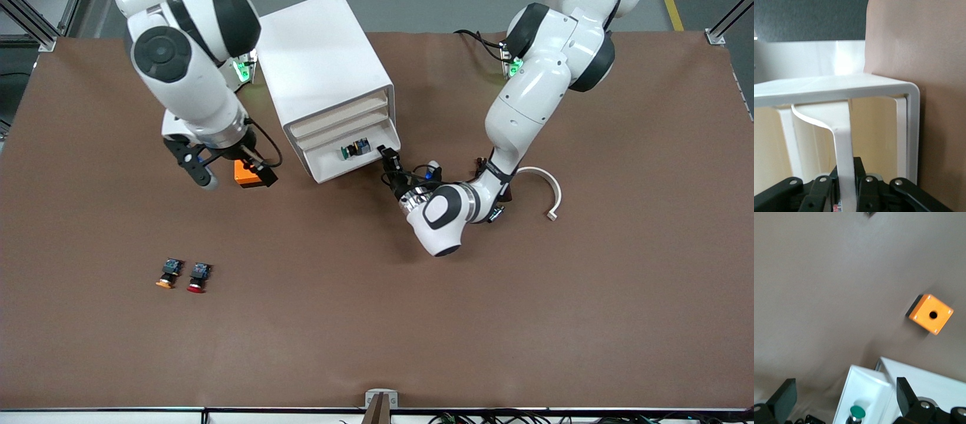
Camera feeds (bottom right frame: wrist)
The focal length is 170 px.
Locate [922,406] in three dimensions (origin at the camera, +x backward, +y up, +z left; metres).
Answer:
(-0.102, -0.054, -0.038)

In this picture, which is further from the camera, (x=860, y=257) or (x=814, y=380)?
(x=814, y=380)

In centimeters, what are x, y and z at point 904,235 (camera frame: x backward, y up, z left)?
(-45.2, 21.8, -11.8)

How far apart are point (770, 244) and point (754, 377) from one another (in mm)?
375

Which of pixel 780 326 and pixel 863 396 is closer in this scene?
pixel 863 396

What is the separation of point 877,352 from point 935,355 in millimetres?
173

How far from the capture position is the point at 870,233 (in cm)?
44.6

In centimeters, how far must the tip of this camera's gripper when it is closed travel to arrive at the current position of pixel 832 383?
37.2

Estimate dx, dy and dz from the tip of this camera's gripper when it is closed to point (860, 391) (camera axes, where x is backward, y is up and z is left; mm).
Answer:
(-254, -120, -14)

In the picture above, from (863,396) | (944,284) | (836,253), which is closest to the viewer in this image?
(863,396)

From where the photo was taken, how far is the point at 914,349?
501 mm

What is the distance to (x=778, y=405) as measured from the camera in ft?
0.378

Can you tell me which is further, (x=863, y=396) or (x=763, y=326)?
(x=763, y=326)

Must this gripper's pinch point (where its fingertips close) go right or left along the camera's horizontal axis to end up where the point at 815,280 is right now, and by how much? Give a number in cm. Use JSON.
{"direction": "left", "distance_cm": 10.6}

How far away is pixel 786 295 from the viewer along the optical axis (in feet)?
1.501

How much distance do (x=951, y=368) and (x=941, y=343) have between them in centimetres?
8.9

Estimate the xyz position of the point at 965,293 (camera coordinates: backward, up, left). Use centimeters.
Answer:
(-48.6, 6.8, -29.9)

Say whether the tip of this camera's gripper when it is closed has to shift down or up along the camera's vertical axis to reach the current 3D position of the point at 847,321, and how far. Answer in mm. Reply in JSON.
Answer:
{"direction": "up", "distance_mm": 51}

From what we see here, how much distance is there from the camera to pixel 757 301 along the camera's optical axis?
45.4 centimetres

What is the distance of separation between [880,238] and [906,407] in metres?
0.428

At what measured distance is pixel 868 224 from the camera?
44.2 cm

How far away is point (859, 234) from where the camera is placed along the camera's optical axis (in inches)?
17.50

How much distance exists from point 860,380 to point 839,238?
36.5cm

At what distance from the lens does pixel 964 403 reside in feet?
1.183

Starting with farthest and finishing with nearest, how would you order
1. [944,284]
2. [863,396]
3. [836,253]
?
[944,284], [836,253], [863,396]

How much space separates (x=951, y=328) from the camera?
0.500m

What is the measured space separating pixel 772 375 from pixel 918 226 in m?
0.577
